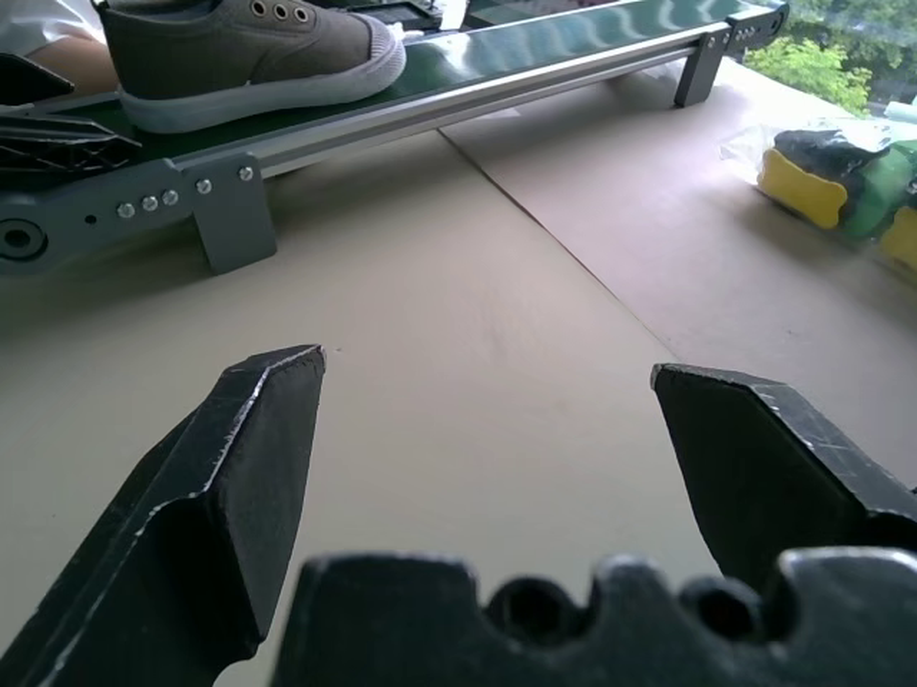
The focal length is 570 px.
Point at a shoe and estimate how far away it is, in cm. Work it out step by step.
Position in the image: (251, 57)
Edges: (115, 66), (404, 66)
Apparent size = 404 - 115 = 289 px
True size ≈ 15.6 cm
Distance = focal length × true size / apparent size = 570 × 15.6 / 289 = 30.8 cm
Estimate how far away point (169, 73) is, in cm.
27.5
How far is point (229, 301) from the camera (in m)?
0.310
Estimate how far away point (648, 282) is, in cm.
33.6
